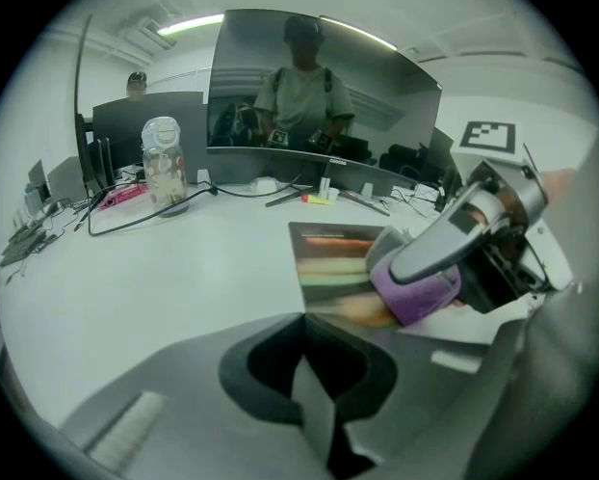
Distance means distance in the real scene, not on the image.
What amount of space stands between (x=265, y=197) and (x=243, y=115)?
0.196 meters

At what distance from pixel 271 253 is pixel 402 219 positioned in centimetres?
38.7

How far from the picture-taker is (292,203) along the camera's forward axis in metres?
0.344

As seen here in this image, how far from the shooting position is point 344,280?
6.04 inches

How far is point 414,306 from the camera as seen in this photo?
3.70 inches

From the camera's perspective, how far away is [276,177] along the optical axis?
439 mm

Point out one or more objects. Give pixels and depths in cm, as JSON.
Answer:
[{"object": "cloth", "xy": [417, 294], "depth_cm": 9.3}]

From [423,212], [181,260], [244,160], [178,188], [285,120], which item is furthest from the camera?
[423,212]

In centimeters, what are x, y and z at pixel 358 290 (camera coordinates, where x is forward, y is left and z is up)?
(14.2, -6.2, -5.3)

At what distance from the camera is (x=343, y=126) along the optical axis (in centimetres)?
28.6

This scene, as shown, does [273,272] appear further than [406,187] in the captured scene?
No

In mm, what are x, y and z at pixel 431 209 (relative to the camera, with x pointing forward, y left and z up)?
(561, -650, 151)

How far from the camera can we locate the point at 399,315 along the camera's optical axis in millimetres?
106

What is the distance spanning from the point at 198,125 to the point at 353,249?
0.511 m

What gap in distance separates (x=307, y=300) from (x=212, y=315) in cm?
8.5

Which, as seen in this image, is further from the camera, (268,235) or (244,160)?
(244,160)

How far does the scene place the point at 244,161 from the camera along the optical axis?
395 millimetres

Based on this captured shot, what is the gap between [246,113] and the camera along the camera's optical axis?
9.40 inches
